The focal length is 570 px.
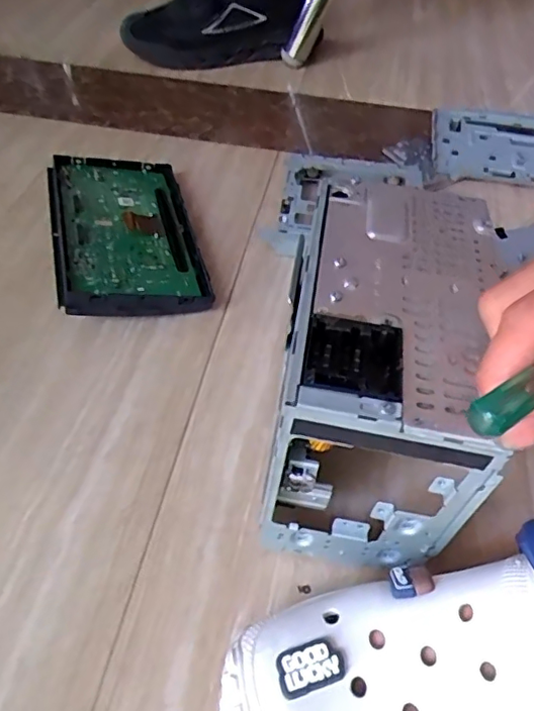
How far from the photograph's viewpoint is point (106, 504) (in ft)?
1.181

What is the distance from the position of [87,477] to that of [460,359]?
25.0 cm

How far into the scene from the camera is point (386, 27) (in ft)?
2.929

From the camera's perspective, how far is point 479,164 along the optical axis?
24.97 inches

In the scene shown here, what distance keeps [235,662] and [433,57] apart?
83.9 centimetres

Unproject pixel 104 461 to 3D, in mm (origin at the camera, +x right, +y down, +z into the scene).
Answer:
(-110, 72, 383)

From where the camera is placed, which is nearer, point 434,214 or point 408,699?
point 408,699

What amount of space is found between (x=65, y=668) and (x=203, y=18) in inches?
27.45

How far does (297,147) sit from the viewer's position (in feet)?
2.150

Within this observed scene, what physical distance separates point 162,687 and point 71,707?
0.153 ft

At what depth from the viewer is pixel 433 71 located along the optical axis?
800 millimetres

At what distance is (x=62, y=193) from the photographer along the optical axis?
0.496 meters

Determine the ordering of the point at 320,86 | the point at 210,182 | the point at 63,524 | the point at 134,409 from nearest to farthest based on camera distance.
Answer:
the point at 63,524
the point at 134,409
the point at 210,182
the point at 320,86

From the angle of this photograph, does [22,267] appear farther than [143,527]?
Yes

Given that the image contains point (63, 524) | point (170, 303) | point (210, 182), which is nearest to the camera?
point (63, 524)

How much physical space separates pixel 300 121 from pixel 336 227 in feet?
1.374

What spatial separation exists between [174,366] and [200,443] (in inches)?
3.01

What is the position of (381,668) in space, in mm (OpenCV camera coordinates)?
(52, 142, 256)

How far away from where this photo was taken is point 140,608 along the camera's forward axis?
32.5 cm

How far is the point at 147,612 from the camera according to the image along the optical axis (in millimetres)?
324

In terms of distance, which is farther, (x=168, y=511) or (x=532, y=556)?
(x=168, y=511)

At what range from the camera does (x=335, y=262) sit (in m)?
0.291

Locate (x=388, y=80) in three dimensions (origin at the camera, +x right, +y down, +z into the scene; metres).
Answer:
(0.164, -0.371, 0.764)
